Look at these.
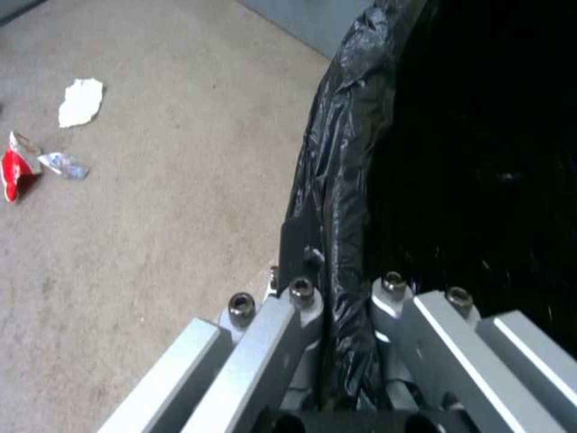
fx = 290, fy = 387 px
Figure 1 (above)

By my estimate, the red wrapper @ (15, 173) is 65.3 centimetres from the camera.
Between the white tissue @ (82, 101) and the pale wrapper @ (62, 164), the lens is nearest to the pale wrapper.
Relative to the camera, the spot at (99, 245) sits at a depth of 56.5 centimetres.
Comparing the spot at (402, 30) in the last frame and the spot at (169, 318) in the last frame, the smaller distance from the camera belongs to the spot at (402, 30) in the last frame.
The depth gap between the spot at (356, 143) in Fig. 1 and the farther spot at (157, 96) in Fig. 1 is 65.0 centimetres.
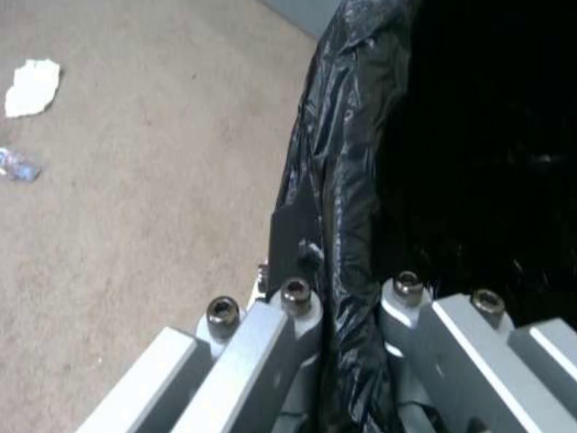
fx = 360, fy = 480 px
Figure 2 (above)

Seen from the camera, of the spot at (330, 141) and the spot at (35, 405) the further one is the spot at (35, 405).
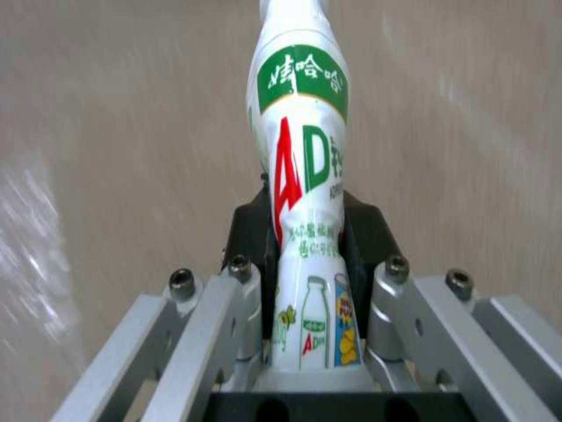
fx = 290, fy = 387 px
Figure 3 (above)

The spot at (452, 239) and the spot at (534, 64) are 23.8 centimetres apart.
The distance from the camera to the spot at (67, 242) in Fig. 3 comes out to 25.4 centimetres.
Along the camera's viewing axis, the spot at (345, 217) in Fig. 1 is 11.2 centimetres out.
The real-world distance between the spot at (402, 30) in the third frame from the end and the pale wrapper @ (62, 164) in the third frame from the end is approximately 79.1 centimetres.
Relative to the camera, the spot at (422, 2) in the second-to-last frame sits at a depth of 13.0 centimetres.
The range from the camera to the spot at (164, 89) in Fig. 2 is 74.8 centimetres.
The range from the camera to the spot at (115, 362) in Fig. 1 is 44.8 centimetres.
